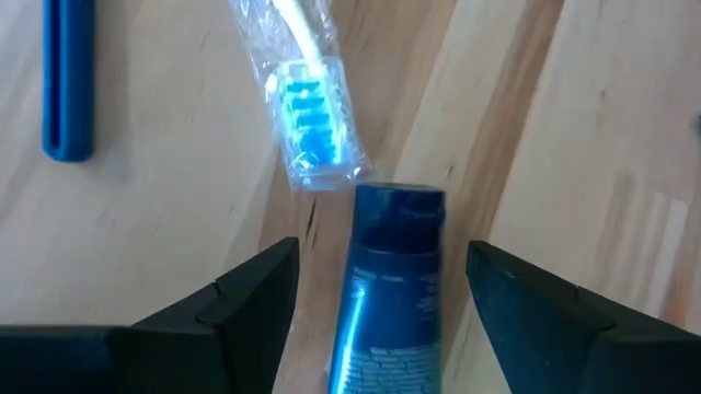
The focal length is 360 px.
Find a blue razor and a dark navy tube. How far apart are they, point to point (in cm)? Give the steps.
Blue razor: at (77, 65), depth ≈ 10.7 cm
Dark navy tube: at (386, 361), depth ≈ 10.3 cm
Gap in the image plane ≈ 12.9 cm
Depth gap = 10.7 - 10.3 = 0.4 cm
Distance = √(gap in the image plane² + depth gap²) = √(12.9² + 0.4²) = 12.9 cm
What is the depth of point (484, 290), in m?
0.095
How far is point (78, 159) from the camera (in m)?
0.107
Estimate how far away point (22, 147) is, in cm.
10.6
